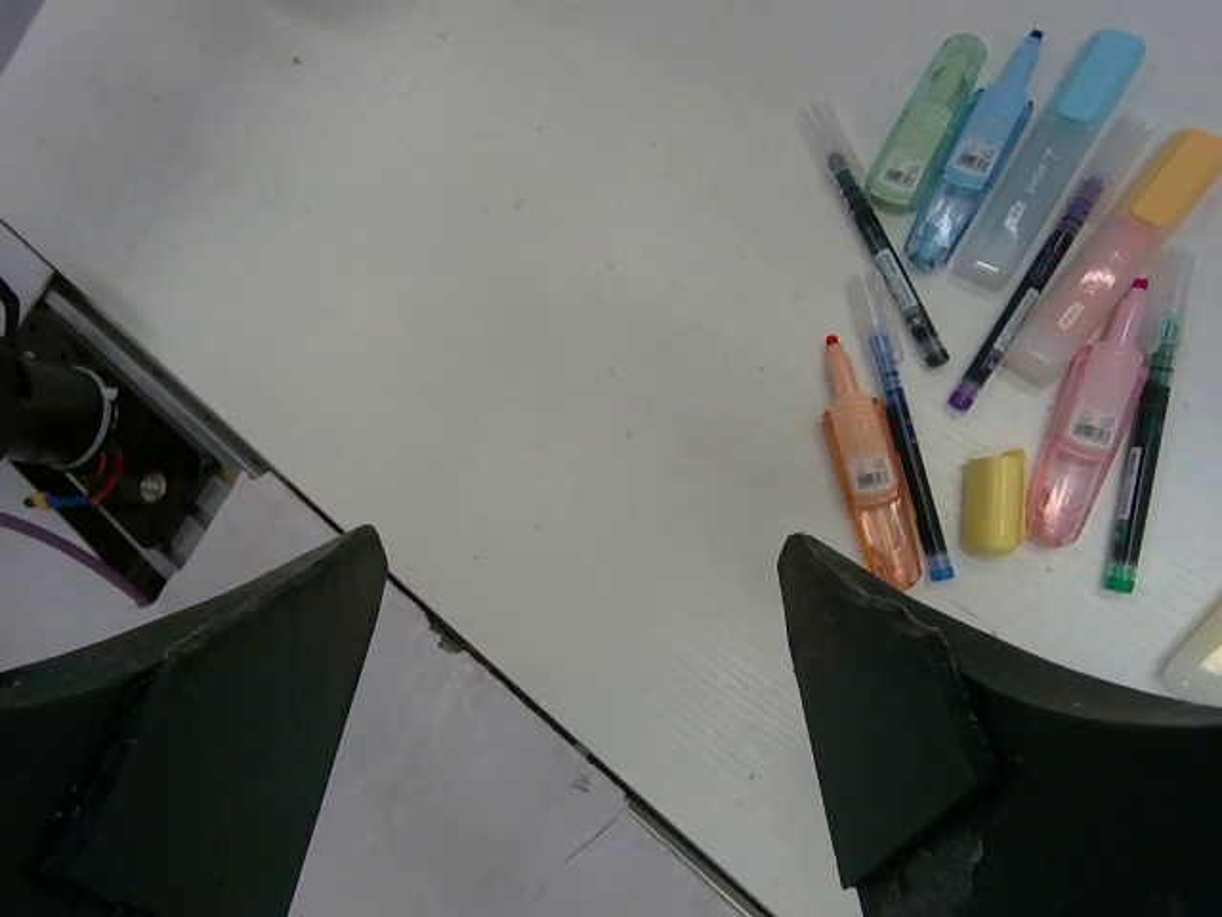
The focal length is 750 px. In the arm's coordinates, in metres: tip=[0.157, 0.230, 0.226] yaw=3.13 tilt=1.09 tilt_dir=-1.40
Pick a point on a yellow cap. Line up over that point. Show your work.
Yellow cap: at (995, 482)
Going straight down, the gripper lands at: (742, 582)
Gap right in the picture: about 0.107 m
Gap up in the picture: about 0.040 m
Picture right, in the arm's axes = (cos(yaw), sin(yaw)) = (cos(3.13), sin(3.13)) = (-1.000, 0.012)
Picture up, in the arm's axes = (-sin(yaw), cos(yaw)) = (-0.012, -1.000)
Move = gap right * picture right + gap up * picture up = 0.107 * (-1.000, 0.012) + 0.040 * (-0.012, -1.000) = (-0.107, -0.039) m
Target = tip + move = (0.157, 0.230) + (-0.107, -0.039) = (0.050, 0.191) m
Length of the move = sqrt((-0.107)^2 + (-0.039)^2) = 0.114 m
Lined up before moving (within 0.02 m)? 0.114 >= 0.02, so no
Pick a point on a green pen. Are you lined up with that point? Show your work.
Green pen: at (919, 142)
Going straight down, the gripper lands at: (742, 582)
Gap right in the picture: about 0.087 m
Gap up in the picture: about 0.196 m
Picture right, in the arm's axes = (cos(yaw), sin(yaw)) = (cos(3.13), sin(3.13)) = (-1.000, 0.012)
Picture up, in the arm's axes = (-sin(yaw), cos(yaw)) = (-0.012, -1.000)
Move = gap right * picture right + gap up * picture up = 0.087 * (-1.000, 0.012) + 0.196 * (-0.012, -1.000) = (-0.089, -0.195) m
Target = tip + move = (0.157, 0.230) + (-0.089, -0.195) = (0.068, 0.035) m
Length of the move = sqrt((-0.089)^2 + (-0.195)^2) = 0.214 m
Lined up (within 0.02 m)? 0.214 >= 0.02, so no
